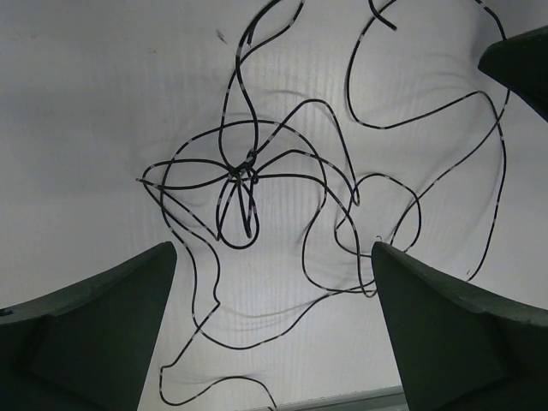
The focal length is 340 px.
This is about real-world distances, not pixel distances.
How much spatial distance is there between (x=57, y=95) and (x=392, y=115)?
18.2 centimetres

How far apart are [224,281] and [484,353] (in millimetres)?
176

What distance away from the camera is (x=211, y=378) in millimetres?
263

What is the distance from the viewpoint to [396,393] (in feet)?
1.032

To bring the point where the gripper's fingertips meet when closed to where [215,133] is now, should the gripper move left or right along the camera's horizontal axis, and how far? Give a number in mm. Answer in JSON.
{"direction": "left", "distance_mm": 26}

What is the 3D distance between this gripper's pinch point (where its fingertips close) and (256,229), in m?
0.066

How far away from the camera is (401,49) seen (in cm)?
18.4

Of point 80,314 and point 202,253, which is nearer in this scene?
point 80,314

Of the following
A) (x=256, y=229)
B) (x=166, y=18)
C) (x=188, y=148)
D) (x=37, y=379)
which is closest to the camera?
(x=37, y=379)

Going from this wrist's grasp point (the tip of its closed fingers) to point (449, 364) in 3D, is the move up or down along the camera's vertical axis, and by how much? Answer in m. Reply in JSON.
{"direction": "down", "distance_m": 0.020}

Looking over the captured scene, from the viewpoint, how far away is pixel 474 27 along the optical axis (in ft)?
0.608

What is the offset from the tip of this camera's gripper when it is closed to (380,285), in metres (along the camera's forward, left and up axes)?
(-0.011, -0.050, -0.012)

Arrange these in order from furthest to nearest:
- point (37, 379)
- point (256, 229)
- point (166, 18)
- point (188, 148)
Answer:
point (256, 229), point (188, 148), point (166, 18), point (37, 379)

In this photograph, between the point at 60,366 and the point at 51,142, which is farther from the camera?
the point at 51,142

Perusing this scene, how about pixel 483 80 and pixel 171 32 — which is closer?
pixel 171 32

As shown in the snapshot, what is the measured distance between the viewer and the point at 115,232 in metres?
0.200

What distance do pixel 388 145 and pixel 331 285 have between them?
0.106 metres

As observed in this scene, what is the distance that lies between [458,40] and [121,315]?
0.219m

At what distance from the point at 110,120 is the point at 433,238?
0.225 metres

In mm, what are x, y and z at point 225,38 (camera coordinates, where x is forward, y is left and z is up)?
(168, 20, 90)

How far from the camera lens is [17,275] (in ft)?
0.660

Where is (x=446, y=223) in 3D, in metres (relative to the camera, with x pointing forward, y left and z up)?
(0.238, -0.131, -0.005)

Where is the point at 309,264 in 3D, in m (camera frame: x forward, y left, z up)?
(0.233, -0.030, -0.034)

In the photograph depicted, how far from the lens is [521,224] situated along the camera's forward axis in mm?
250

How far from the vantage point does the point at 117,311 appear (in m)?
0.098

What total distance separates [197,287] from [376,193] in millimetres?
134

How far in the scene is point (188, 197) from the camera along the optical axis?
0.199m
